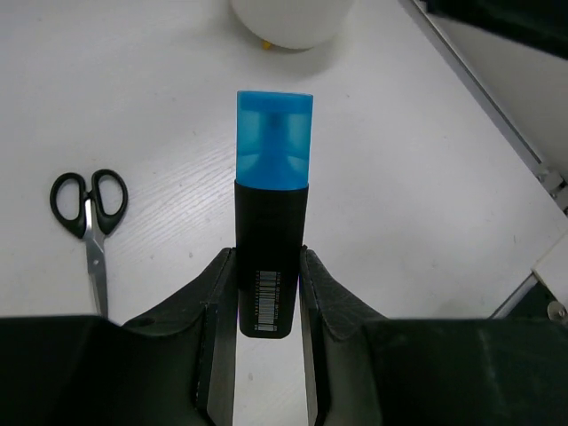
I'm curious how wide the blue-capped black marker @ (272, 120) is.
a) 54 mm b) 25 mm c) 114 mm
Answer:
b) 25 mm
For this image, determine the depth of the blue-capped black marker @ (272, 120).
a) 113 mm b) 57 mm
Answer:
a) 113 mm
